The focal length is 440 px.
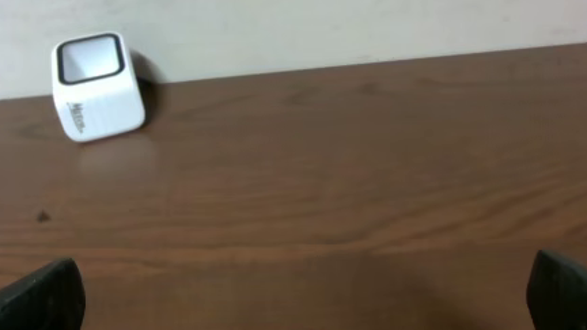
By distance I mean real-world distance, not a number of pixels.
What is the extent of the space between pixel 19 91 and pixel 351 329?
0.578m

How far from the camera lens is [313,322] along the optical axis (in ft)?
0.905

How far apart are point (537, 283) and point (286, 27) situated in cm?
51.6

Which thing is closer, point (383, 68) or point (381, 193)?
point (381, 193)

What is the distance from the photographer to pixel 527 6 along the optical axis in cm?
55.0

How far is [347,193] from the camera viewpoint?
0.372 m

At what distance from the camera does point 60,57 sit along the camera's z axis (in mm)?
495

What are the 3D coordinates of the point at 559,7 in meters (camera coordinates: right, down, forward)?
(0.345, -0.205, 0.551)

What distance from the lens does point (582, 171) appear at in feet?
1.186

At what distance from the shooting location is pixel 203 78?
60.4 centimetres

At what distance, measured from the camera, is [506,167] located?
37.7cm

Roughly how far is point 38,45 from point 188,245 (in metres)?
0.409

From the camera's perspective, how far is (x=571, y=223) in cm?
31.6

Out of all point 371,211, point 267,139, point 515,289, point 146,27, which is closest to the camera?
point 515,289

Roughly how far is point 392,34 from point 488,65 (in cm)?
12.8

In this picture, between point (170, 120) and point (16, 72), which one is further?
point (16, 72)

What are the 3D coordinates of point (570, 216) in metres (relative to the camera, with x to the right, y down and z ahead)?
(0.203, 0.038, 0.323)

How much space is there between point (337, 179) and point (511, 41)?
0.365 meters

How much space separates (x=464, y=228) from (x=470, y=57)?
332 millimetres

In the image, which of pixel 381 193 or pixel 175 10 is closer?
pixel 381 193

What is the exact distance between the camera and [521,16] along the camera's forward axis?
0.558 meters

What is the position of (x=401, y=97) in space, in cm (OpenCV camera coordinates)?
(12.4, -7.9, 50.2)

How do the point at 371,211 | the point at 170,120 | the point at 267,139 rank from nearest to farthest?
1. the point at 371,211
2. the point at 267,139
3. the point at 170,120
